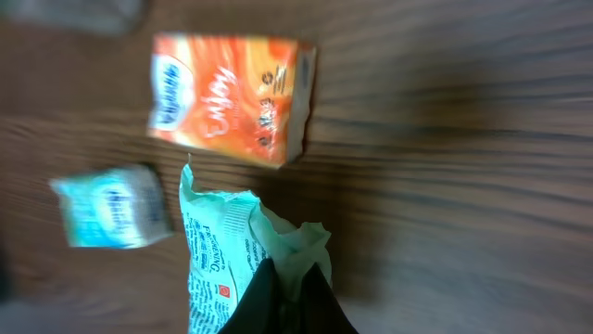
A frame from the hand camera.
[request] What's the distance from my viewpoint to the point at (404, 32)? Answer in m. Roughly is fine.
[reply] Approximately 0.12 meters.
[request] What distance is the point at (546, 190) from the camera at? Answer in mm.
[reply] Around 110 millimeters.
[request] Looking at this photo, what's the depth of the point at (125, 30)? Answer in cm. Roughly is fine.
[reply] The depth is 18 centimeters.
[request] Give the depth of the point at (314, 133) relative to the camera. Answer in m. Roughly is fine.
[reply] Estimated at 0.14 meters.
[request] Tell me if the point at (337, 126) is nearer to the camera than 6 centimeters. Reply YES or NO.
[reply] NO.
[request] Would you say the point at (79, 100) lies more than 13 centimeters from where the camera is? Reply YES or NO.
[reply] YES.
